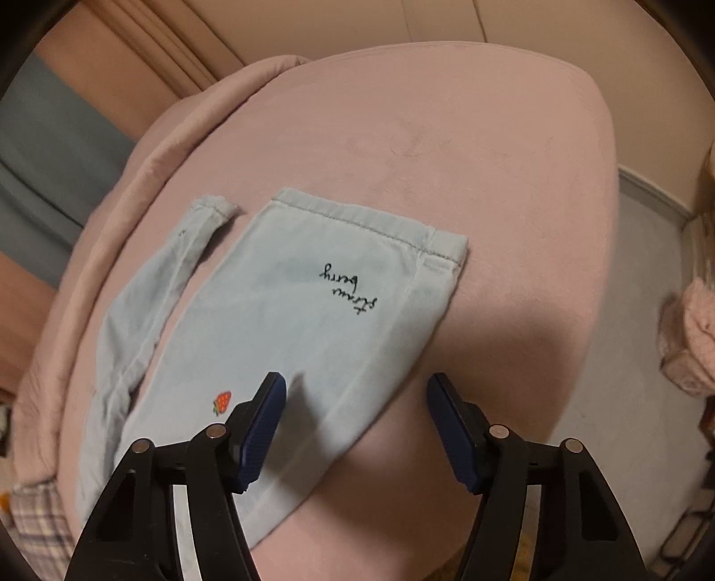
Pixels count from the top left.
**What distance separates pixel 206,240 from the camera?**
225mm

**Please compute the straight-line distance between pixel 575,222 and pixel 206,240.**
284mm

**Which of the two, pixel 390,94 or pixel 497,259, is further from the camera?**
pixel 390,94

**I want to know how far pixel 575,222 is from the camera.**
108mm

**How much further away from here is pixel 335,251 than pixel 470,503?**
72mm

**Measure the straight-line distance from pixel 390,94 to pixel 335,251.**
198mm

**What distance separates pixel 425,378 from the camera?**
115mm

